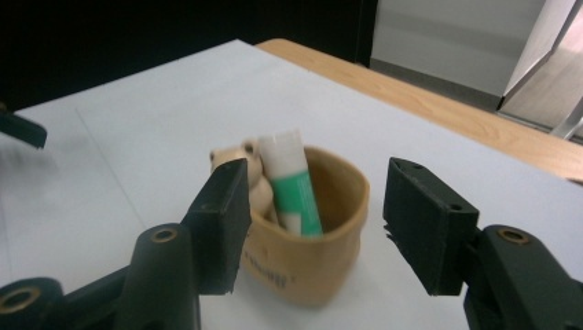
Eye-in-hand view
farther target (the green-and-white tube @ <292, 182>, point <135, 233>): point <135, 233>
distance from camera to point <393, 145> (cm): 31.0
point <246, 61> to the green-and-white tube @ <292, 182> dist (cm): 38.1
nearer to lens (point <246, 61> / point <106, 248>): point <106, 248>
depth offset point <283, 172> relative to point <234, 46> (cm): -38.3
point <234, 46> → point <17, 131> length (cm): 35.9
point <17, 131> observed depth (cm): 29.5
